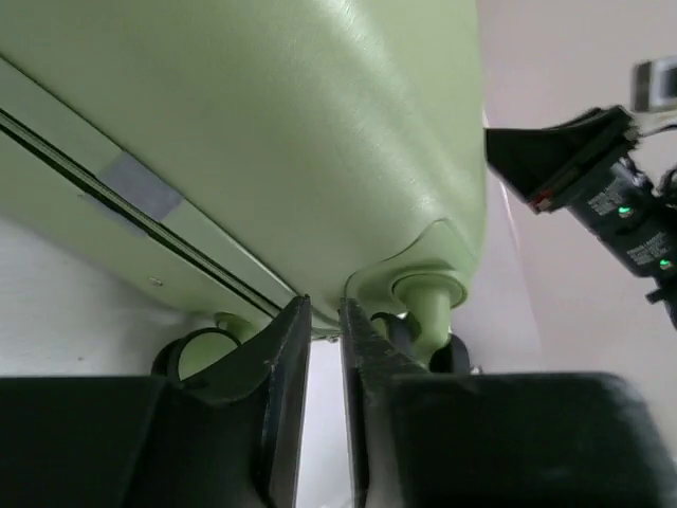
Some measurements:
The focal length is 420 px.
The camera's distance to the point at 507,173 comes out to 359 millimeters.
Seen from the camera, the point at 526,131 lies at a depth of 349 millimeters.
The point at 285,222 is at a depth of 195 millimeters.
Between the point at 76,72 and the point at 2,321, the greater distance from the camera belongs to the point at 2,321.
